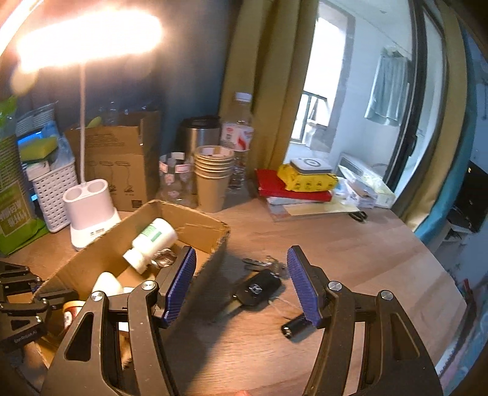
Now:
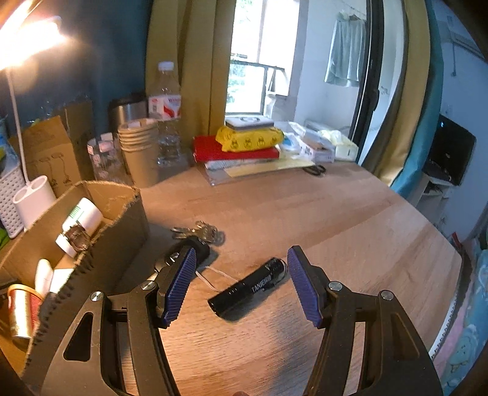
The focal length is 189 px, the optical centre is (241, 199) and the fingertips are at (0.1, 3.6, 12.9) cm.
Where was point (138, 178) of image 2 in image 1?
[207, 203]
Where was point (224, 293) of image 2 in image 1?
[293, 320]
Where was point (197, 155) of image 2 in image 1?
[262, 190]
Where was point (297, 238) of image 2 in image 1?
[345, 279]
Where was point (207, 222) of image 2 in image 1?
[276, 257]
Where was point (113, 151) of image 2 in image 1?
[188, 174]
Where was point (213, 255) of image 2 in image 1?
[282, 287]
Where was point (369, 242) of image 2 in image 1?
[396, 286]
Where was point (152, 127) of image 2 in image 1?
[231, 159]
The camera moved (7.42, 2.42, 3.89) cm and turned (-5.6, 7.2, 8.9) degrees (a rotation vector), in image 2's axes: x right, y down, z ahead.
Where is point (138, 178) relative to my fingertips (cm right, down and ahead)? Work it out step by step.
In image 1: (207, 203)
Lens distortion: too large to triangulate
Depth by eye ≈ 30.2 cm
Right of the camera ≈ -18.4 cm
Down from the camera ≈ -3.9 cm
From the fingertips = (right, down, depth) - fingertips = (-18.4, -3.9, 30.2) - (0.1, 3.6, 12.9) = (-18.5, -7.5, 17.3) cm
Is that point where the fingertips would close? no
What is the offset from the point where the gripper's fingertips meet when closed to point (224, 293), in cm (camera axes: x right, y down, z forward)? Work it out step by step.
In image 1: (293, 320)
Lens distortion: too large to triangulate
Depth by eye ≈ 15.8 cm
Right of the camera ≈ -1.6 cm
Down from the camera ≈ 8.7 cm
From the fingertips = (right, down, depth) - fingertips = (-1.6, 8.7, 15.8) - (0.1, 3.6, 12.9) = (-1.7, 5.1, 2.9) cm
Is that point where the fingertips would close? no
